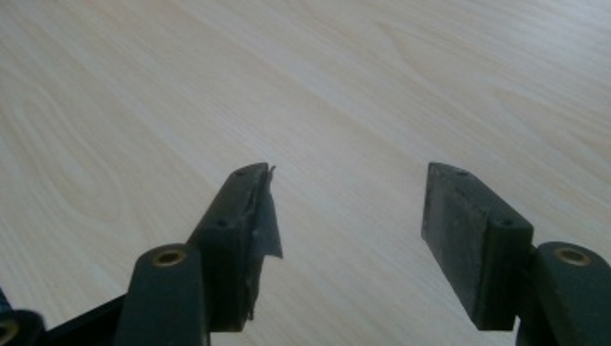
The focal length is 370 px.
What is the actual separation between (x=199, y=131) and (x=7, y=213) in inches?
4.62

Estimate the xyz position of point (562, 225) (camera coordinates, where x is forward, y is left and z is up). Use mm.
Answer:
(168, -119, -24)

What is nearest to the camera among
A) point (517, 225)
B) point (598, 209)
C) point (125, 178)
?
point (517, 225)

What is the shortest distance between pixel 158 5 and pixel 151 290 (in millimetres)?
277

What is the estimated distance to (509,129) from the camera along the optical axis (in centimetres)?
19.3

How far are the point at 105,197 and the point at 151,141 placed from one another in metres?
0.041

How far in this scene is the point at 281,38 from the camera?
0.246m

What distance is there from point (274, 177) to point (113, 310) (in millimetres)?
138

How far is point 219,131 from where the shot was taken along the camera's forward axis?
21.9cm

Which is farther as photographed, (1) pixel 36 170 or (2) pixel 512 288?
(1) pixel 36 170

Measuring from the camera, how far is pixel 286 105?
22.1 cm

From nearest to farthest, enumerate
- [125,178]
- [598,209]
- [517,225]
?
[517,225]
[598,209]
[125,178]

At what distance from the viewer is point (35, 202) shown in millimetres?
216

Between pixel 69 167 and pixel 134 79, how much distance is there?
0.069 meters

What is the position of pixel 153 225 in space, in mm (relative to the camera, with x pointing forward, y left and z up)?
(199, 80, -28)

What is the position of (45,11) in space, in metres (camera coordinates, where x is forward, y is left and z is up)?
(0.297, 0.207, 0.129)

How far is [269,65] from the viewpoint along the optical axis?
237 mm

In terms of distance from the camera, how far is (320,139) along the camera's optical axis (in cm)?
20.7

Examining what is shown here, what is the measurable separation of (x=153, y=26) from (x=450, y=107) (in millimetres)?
214

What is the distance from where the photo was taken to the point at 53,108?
0.247m

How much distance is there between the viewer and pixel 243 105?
0.226 m

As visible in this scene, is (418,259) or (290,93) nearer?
(418,259)

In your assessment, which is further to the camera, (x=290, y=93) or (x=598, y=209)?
(x=290, y=93)
